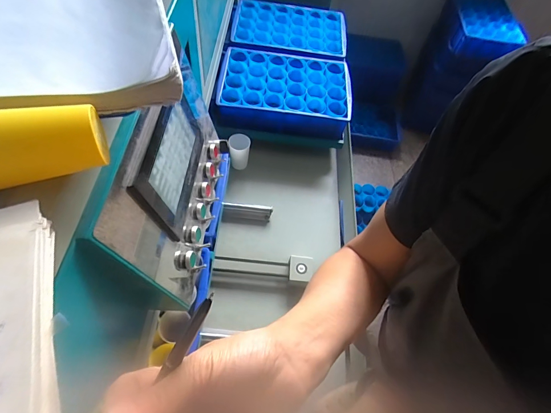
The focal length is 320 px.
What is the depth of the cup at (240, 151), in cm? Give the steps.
Edge pixels: (239, 133), (239, 170)
Actual size ≈ 11.1 cm
Apparent size = 170 - 133 = 37 px
Distance = focal length * actual size / apparent size = 320 * 11.1 / 37 = 96.0 cm
